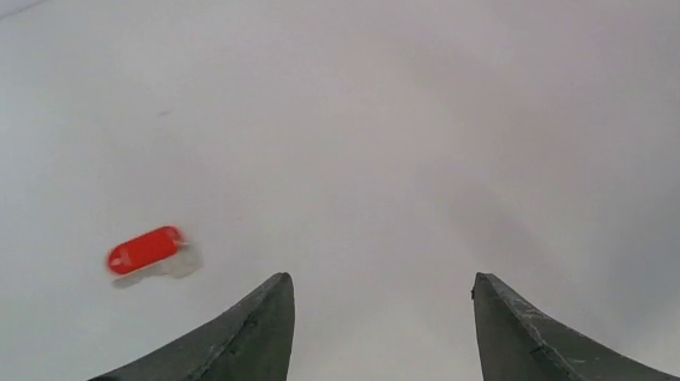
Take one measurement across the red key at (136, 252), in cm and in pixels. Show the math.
True span ≈ 4.9 cm
Endpoints: (108, 265), (182, 234)
Apparent span = √((182 - 108)² + (265 - 234)²) = 80 px
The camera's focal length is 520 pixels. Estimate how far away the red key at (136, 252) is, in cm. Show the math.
Distance from the camera = focal length × true span / apparent span = 520 × 4.9 / 80 = 31.9 cm
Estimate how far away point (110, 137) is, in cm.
37.9
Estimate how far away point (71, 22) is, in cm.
43.5
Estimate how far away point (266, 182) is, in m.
0.365
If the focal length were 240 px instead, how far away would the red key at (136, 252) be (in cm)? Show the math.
Distance from the camera = focal length × true span / apparent span = 240 × 4.9 / 80 = 14.7 cm
